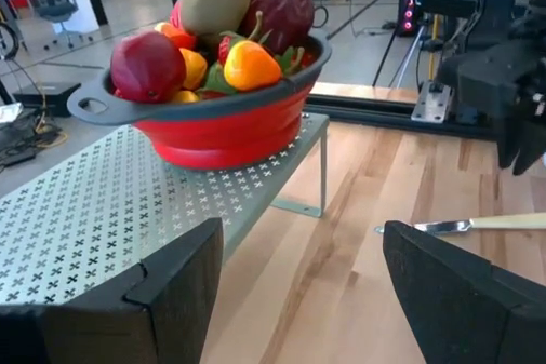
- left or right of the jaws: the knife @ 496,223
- Right.
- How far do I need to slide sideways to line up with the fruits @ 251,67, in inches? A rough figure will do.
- 1 in left.
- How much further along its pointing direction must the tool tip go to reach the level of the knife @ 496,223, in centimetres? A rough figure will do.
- Roughly 25 cm.
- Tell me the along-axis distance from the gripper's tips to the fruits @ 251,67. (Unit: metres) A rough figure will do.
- Roughly 0.13 m.
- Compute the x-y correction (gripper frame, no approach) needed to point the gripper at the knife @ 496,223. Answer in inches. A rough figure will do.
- 10 in right; 5 in down.
